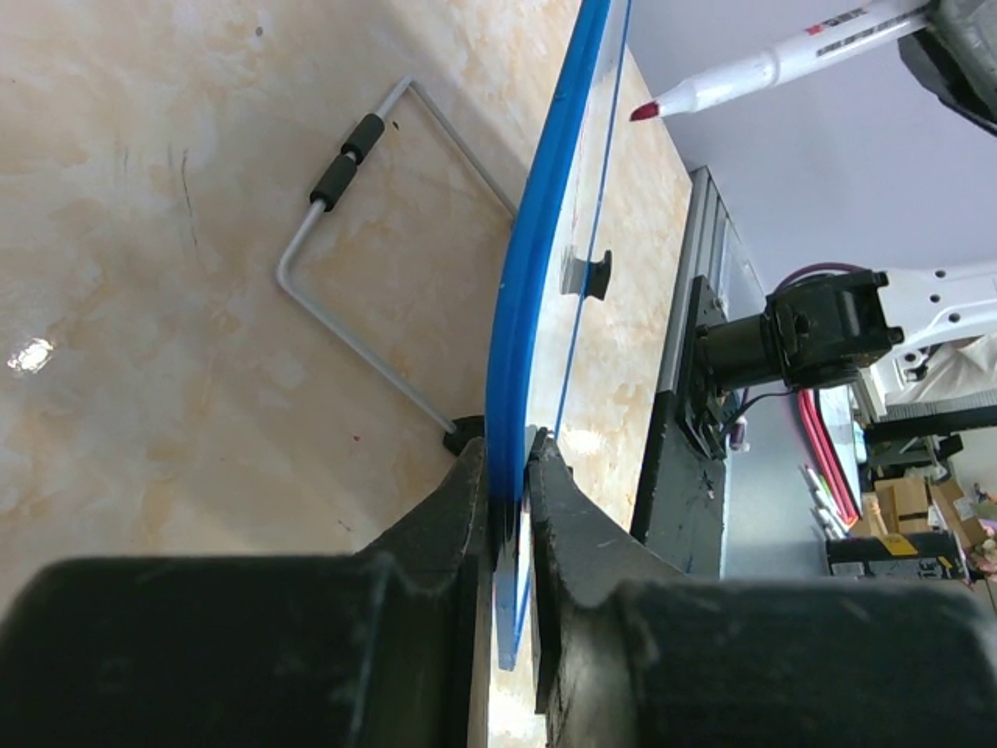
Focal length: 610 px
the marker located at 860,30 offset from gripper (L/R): 82 millimeters right
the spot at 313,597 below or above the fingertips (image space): below
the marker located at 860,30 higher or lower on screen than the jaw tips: higher
